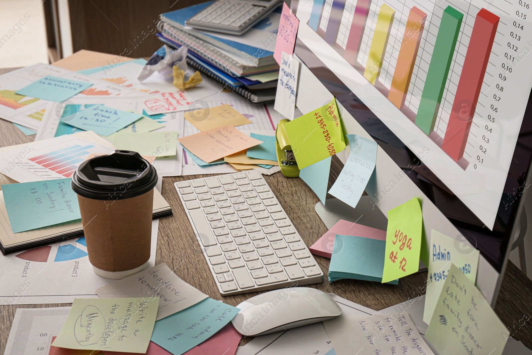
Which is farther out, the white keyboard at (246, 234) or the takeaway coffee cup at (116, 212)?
The white keyboard.
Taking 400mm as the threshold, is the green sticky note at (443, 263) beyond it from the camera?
Yes.
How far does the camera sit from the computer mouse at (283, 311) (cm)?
~64.1cm.
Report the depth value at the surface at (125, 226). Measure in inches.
~26.0in.
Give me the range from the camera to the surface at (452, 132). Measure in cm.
~59.9cm.
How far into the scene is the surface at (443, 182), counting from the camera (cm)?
~60.8cm.
